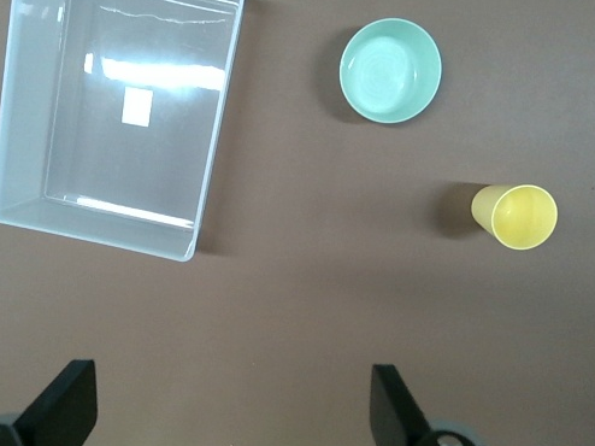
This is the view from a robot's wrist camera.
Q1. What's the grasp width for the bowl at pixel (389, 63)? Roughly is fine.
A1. about 120 millimeters

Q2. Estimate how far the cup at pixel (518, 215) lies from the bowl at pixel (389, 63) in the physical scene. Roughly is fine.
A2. about 256 millimeters

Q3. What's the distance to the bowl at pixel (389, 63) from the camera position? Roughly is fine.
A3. about 588 millimeters

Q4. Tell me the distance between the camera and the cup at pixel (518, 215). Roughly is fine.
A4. about 599 millimeters

